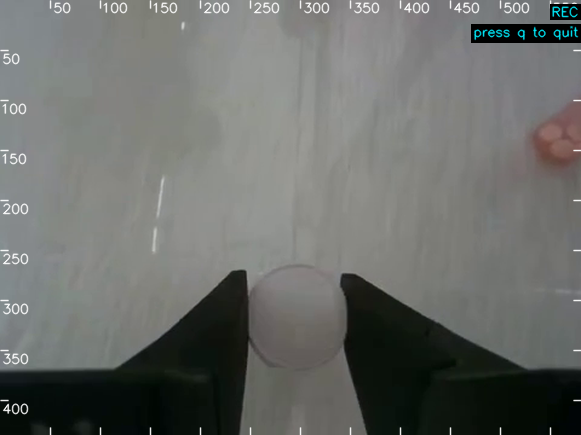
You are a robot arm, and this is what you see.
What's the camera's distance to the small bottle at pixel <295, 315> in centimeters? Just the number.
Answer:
9.3
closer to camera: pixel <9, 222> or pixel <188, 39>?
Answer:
pixel <9, 222>
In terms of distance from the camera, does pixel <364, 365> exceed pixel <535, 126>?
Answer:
No
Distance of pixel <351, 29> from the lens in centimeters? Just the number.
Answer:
20.0
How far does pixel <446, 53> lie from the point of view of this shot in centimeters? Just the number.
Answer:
20.6
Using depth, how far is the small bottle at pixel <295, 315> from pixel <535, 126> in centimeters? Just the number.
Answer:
17.7
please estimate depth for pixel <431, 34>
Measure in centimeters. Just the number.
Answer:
20.7
